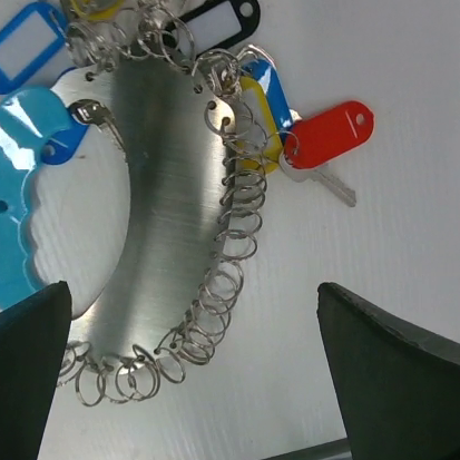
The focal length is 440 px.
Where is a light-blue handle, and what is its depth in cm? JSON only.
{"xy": [27, 118], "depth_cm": 19.6}
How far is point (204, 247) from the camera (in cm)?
22.8
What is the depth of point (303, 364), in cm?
25.7
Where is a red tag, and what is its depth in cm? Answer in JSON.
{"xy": [339, 129], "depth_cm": 21.4}
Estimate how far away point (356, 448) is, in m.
0.115
